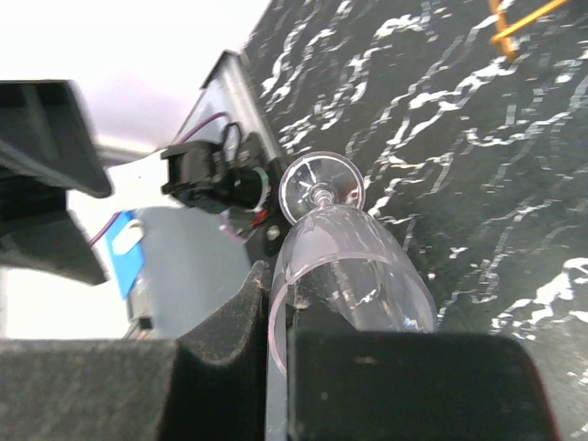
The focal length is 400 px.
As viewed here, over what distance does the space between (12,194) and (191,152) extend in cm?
23.3

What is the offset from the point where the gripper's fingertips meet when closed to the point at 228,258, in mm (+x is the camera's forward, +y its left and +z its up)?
(506, 103, -43)

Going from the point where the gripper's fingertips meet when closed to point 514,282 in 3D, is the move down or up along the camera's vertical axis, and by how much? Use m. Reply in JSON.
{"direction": "down", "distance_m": 0.032}

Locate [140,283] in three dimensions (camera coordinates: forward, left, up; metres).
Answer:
(0.936, 0.359, -0.147)

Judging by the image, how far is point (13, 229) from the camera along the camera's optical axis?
0.292m

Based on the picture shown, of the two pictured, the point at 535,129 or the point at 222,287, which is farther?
the point at 222,287

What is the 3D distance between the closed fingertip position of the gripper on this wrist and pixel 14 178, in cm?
23.6

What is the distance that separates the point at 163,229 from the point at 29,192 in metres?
0.579

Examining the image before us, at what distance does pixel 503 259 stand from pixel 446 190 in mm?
83

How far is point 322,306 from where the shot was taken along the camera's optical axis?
98 millimetres

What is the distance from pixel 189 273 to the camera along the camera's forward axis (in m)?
0.756

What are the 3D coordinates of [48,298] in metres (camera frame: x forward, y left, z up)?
(2.121, 1.301, -0.411)

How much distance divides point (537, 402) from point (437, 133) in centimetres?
39.2

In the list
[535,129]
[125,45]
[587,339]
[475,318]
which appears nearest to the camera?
[587,339]

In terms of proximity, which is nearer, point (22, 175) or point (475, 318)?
point (22, 175)

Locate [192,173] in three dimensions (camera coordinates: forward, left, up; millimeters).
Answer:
(490, 124, 58)

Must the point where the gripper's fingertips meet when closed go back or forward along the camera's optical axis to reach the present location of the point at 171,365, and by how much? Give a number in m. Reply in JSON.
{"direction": "back", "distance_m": 0.113}

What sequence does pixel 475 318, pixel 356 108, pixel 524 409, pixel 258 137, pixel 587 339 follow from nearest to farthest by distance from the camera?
pixel 524 409
pixel 587 339
pixel 475 318
pixel 356 108
pixel 258 137

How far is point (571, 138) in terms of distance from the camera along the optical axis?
300 mm

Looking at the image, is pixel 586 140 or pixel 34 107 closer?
pixel 34 107

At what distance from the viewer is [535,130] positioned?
12.62 inches

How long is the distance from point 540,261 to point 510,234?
31mm

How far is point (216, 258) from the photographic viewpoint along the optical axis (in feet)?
2.250

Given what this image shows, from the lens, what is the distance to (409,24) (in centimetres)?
42.7

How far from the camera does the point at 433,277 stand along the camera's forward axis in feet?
1.233

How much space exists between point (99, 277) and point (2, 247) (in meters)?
0.068

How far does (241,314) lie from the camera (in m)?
0.092
